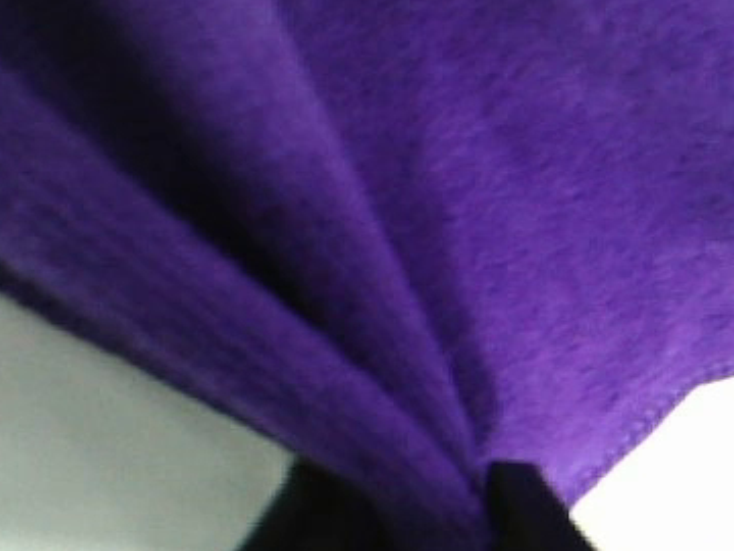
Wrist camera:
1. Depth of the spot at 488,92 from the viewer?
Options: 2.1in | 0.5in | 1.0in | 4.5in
4.5in
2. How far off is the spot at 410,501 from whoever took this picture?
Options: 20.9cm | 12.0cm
12.0cm
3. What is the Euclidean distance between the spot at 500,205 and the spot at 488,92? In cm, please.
1.4cm
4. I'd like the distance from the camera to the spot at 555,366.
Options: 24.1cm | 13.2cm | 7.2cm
13.2cm
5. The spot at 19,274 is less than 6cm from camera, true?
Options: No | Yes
No
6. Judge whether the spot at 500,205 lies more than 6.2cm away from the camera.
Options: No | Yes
Yes
